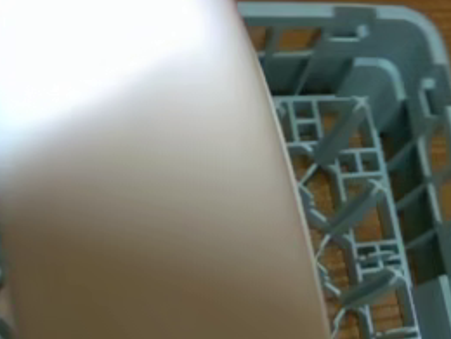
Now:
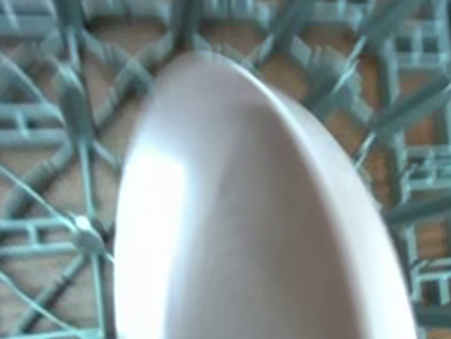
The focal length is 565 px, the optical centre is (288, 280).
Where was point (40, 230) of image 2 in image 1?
hidden
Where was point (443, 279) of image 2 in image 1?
out of view
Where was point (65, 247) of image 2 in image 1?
out of view
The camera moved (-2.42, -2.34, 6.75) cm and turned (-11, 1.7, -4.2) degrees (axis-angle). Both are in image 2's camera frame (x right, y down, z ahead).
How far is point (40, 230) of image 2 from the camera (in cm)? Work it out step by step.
In image 1: hidden, so can't triangulate
Depth by eye ≈ 26.1 cm
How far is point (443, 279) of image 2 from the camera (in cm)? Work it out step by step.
In image 1: out of view, so can't triangulate
Depth by eye ≈ 31.5 cm
